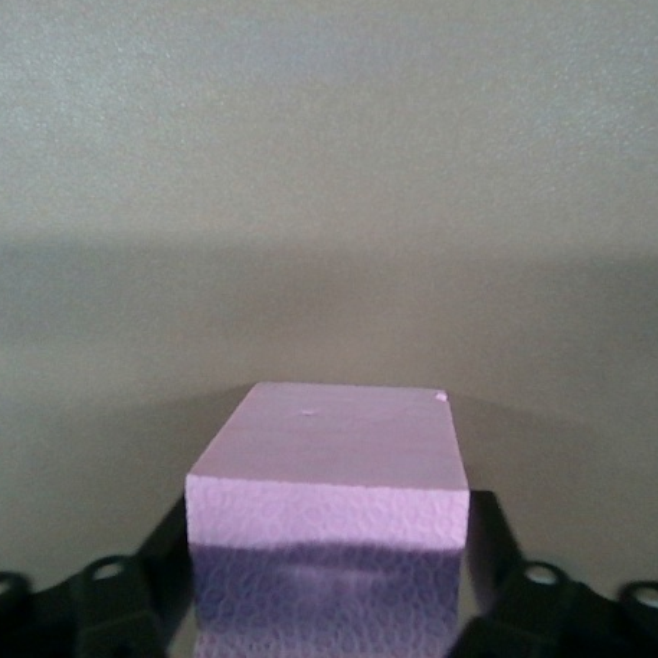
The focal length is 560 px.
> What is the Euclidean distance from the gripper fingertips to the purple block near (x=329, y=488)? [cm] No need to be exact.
6 cm
